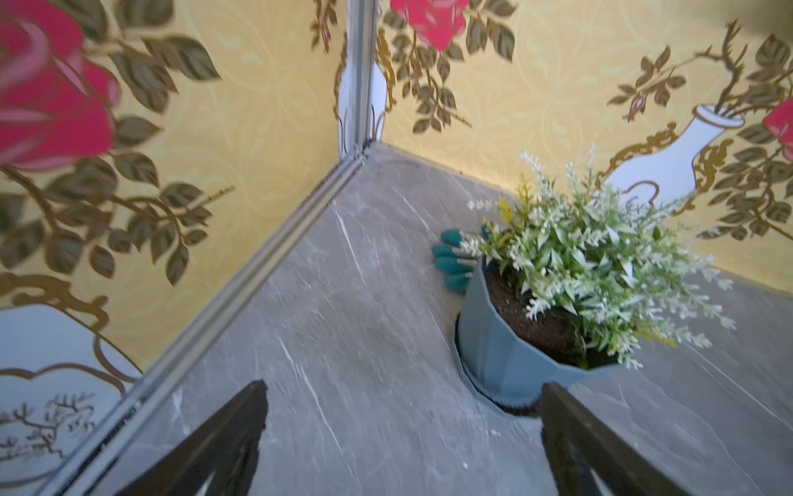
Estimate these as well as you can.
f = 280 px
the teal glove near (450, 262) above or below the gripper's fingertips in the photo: Above.
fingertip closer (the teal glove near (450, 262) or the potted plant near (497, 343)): The potted plant.
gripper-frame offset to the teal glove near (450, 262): 0.073 m right, 0.111 m down, 0.268 m forward.
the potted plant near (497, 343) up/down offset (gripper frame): 0.083 m down.
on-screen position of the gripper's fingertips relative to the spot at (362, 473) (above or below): Above.
